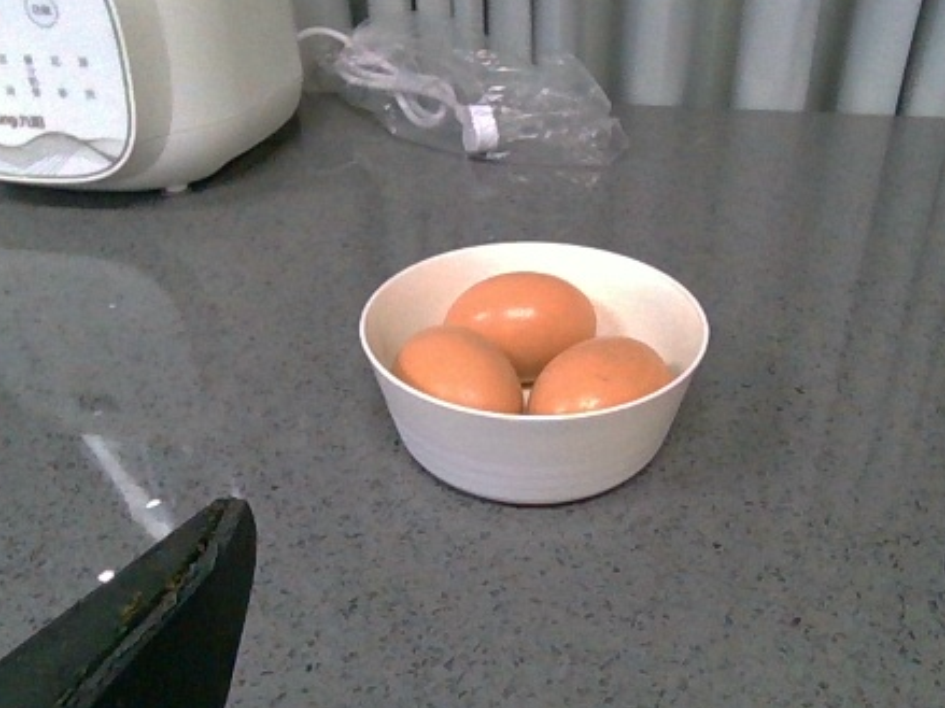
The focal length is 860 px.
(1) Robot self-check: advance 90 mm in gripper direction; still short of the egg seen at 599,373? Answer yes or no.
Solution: yes
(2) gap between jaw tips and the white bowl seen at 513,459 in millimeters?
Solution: about 161 mm
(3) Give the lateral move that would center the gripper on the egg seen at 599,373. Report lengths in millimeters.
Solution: 17 mm right
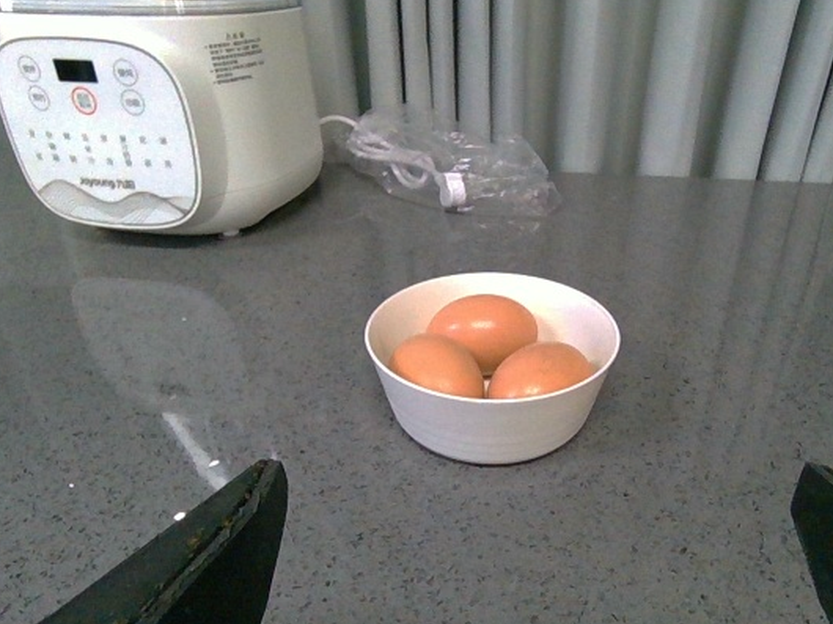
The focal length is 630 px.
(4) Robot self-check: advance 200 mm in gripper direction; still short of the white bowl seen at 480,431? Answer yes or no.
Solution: no
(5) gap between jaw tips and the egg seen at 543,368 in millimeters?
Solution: about 171 mm
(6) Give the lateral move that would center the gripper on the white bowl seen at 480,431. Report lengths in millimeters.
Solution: 8 mm left
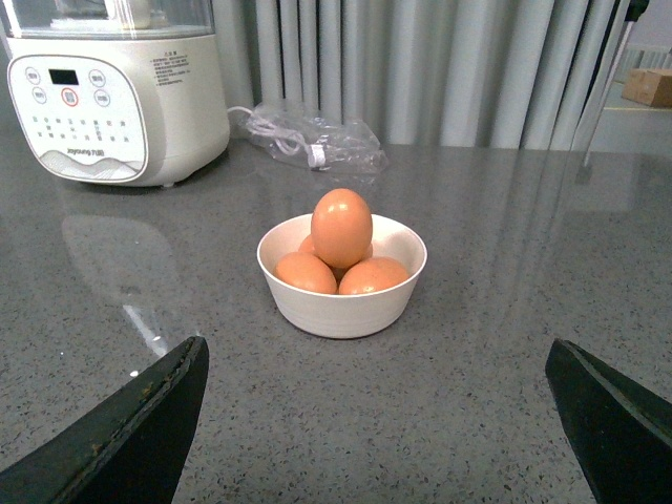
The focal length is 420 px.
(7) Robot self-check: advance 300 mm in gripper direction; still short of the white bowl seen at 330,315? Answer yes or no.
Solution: no
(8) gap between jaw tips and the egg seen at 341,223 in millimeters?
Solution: about 184 mm
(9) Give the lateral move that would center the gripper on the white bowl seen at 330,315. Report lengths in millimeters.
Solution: 13 mm left
